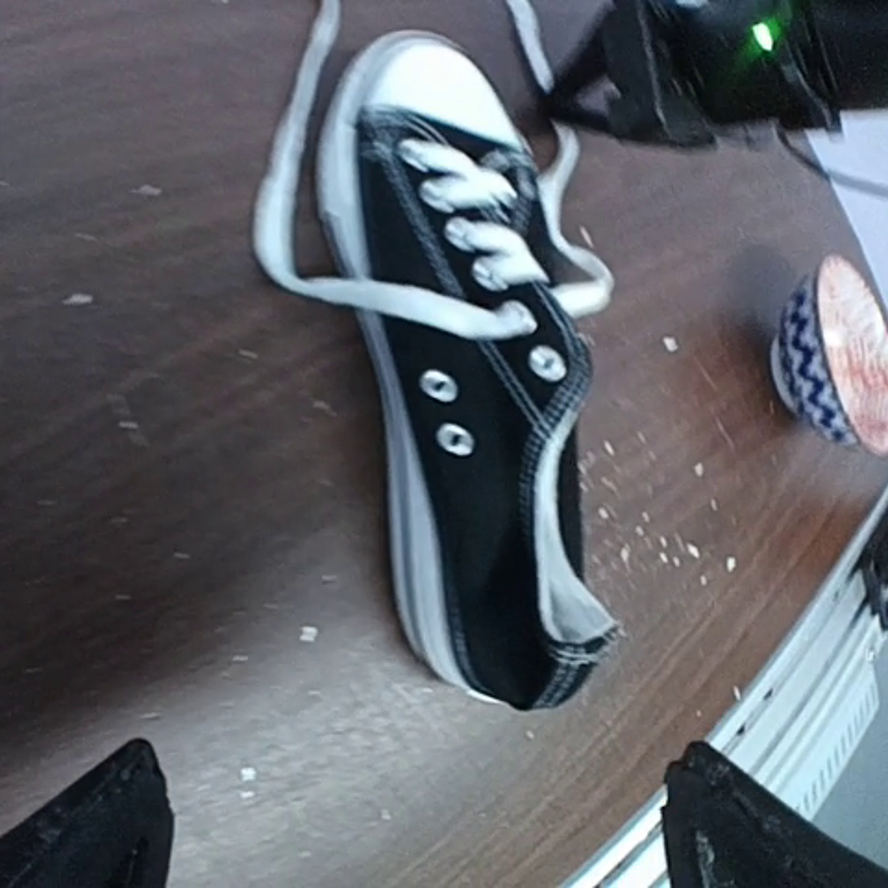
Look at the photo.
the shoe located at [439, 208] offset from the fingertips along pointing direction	14.9 cm
